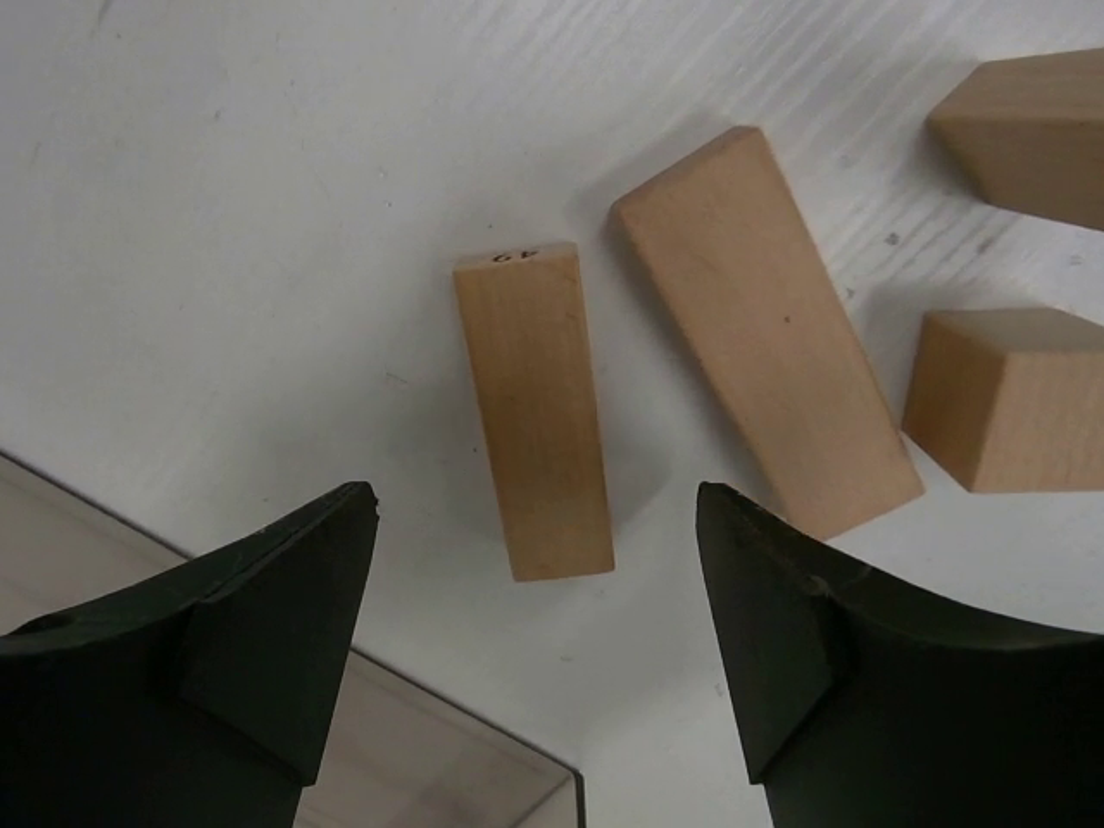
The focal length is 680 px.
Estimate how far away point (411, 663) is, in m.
0.189
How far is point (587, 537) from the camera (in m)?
0.155
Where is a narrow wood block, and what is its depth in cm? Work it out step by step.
Pixel: (715, 225)
Edge pixels: (707, 379), (840, 304)
Apparent size = sqrt((840 - 707)^2 + (379 - 304)^2) = 153 px
Physical size: about 2.9 cm
Distance from the camera = focal length * physical size / apparent size = 680 * 2.9 / 153 = 12.9 cm
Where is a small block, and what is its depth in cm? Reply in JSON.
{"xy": [1006, 395], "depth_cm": 12.3}
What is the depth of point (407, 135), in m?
0.131
